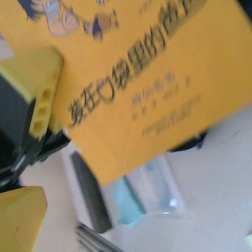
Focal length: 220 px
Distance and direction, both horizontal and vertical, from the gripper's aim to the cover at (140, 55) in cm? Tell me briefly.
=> I'd say 0.8 cm left and 4.9 cm up.
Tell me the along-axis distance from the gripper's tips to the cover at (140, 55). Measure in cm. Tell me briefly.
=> Something like 6.8 cm.
